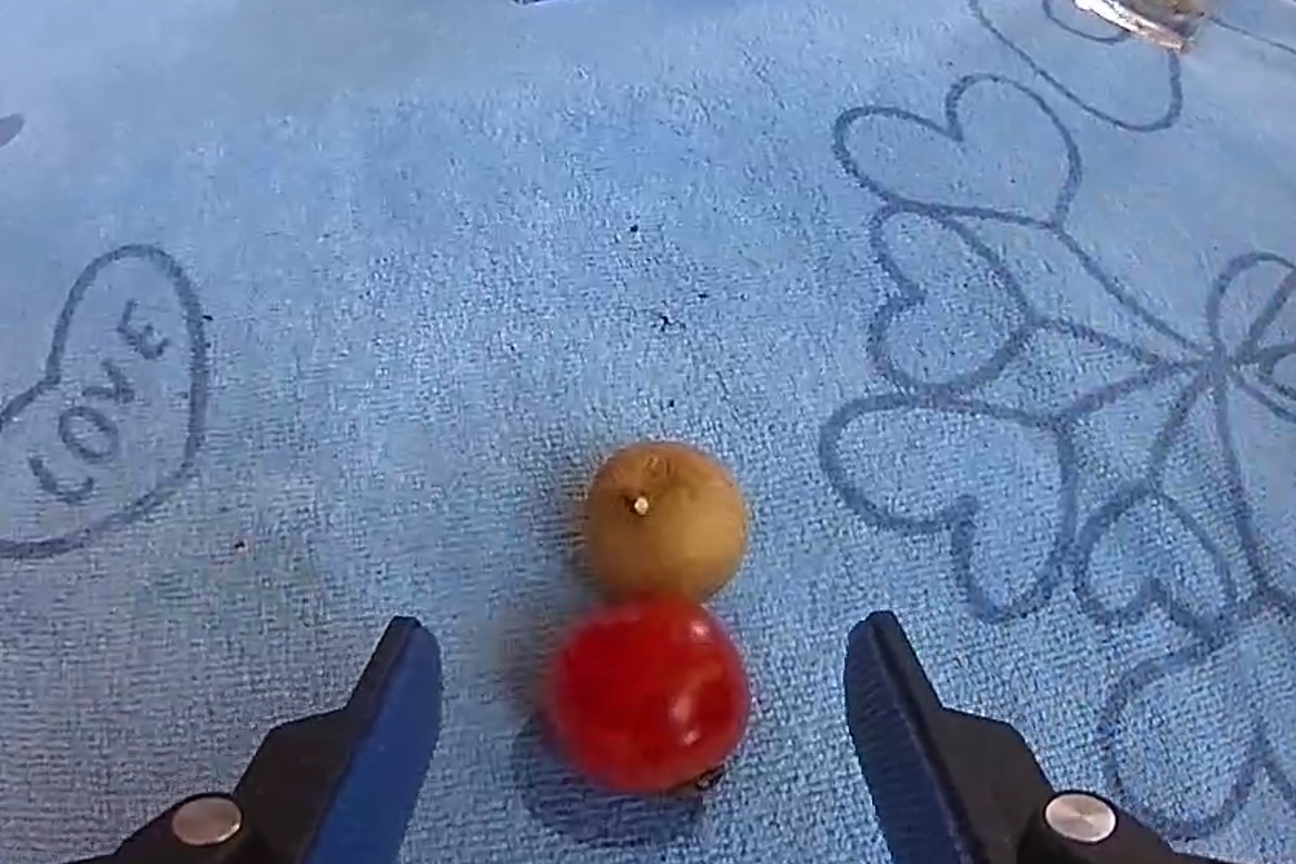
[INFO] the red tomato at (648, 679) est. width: 3 centimetres
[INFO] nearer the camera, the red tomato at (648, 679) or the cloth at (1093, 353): the red tomato
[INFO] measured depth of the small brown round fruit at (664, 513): 14 centimetres
